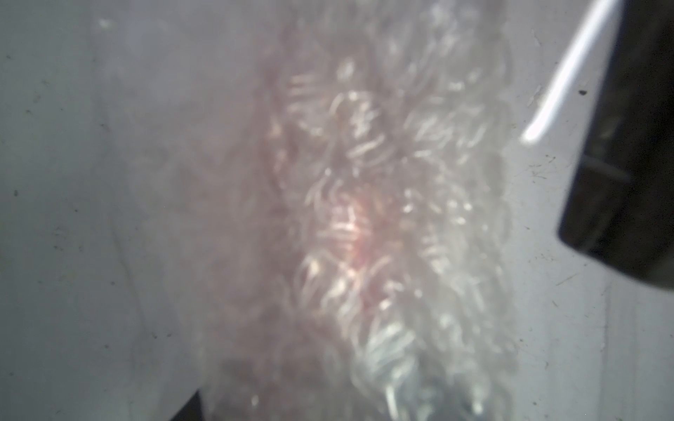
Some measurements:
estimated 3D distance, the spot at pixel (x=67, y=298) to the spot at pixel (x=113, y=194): 5 centimeters
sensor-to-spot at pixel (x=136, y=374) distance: 11 centimeters
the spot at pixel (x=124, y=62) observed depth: 10 centimeters
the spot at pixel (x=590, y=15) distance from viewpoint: 11 centimeters
